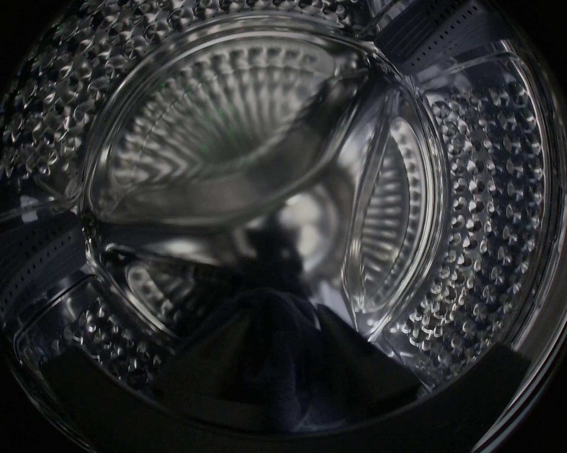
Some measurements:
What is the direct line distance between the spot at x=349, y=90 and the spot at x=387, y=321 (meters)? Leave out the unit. 0.337
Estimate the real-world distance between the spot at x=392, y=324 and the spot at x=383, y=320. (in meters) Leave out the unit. 0.017
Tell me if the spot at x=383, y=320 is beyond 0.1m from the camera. Yes
